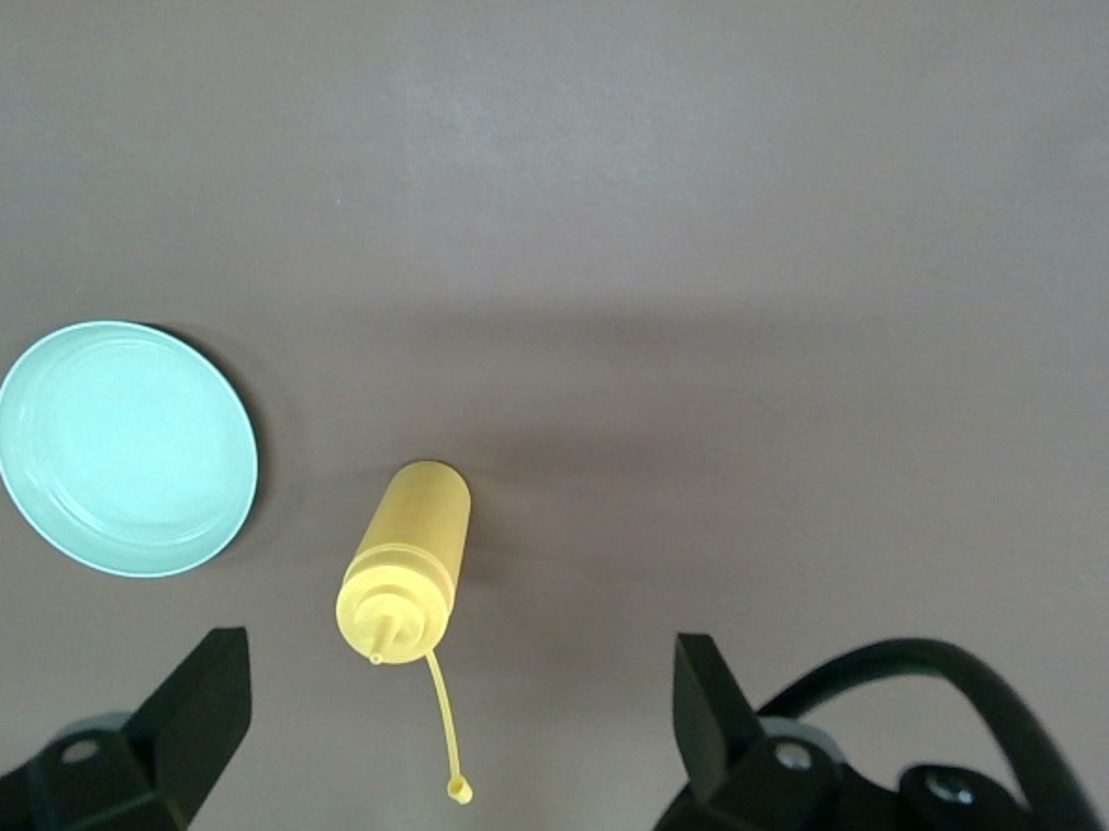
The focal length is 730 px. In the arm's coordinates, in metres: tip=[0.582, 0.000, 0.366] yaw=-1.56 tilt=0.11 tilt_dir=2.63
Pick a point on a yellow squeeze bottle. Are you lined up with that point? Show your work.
Yellow squeeze bottle: at (402, 574)
Going straight down, the gripper lands at: (523, 362)
Gap right in the image ≈ -0.061 m
Gap up in the image ≈ -0.086 m
Image right, in the arm's axes = (cos(yaw), sin(yaw)) = (cos(-1.56), sin(-1.56)) = (0.011, -1.000)
Image up, in the arm's axes = (-sin(yaw), cos(yaw)) = (1.000, 0.011)
Move = gap right · image right + gap up · image up = -0.061 · (0.011, -1.000) + (-0.086) · (1.000, 0.011) = (-0.087, 0.060) m
New position = tip + move = (0.582, 0.000) + (-0.087, 0.060) = (0.495, 0.060) m
Distance to move = √((-0.087)² + 0.060²) = 0.106 m
Lined up (within 0.02 m)? 0.106 ≥ 0.02, so no
